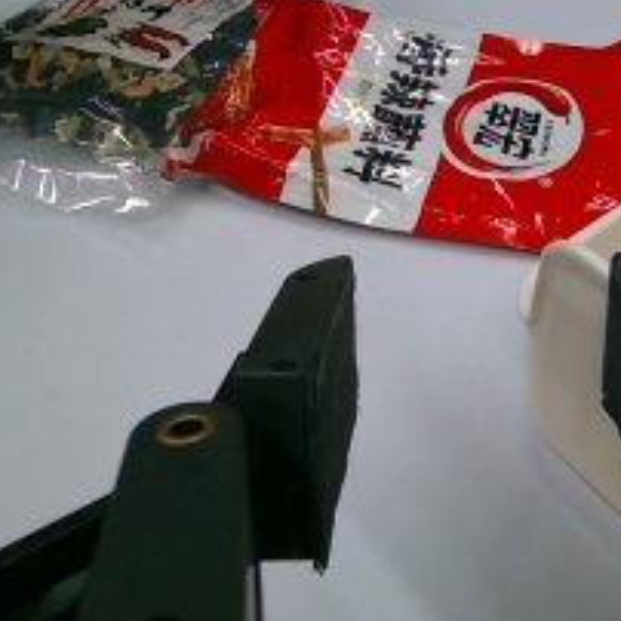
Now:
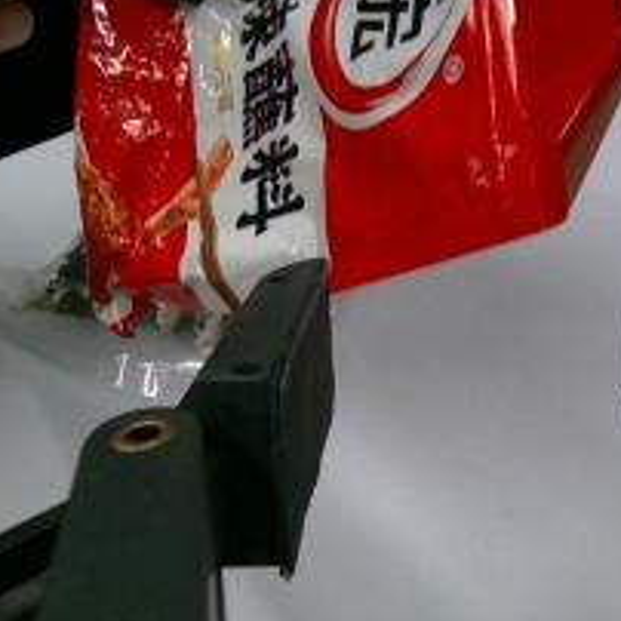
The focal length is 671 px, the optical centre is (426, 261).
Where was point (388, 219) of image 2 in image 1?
moved
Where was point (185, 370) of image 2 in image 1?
[87, 180]
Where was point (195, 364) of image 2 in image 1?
[98, 177]
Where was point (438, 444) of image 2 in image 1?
[323, 247]
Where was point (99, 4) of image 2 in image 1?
moved
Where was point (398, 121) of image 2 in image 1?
moved
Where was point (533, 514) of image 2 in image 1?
[402, 305]
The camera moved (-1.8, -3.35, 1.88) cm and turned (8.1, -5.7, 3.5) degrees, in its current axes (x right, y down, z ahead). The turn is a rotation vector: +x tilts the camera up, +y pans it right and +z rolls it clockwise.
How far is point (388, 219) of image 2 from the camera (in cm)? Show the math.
Match in image 1: it moved, so can't triangulate
Estimated depth ~ 14.5 cm
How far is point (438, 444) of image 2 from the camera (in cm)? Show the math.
Match in image 1: (323, 247)
Lens distortion: small
Corrected for the turn = (323, 247) rotated by (-8.1, 5.7, -3.5) degrees = (392, 346)
Disparity in y = 346 - 444 = -98 px
Pixels from centre = 346 - 261 = 85 px
Depth = (focal length * move down - pixels from centre * move ahead) / disparity = (671 * (-3.35) - 85 * 1.88) / (-98) = (-2247.85 - 159.8) / (-98) = -2407.65 / (-98) = 24.6 cm
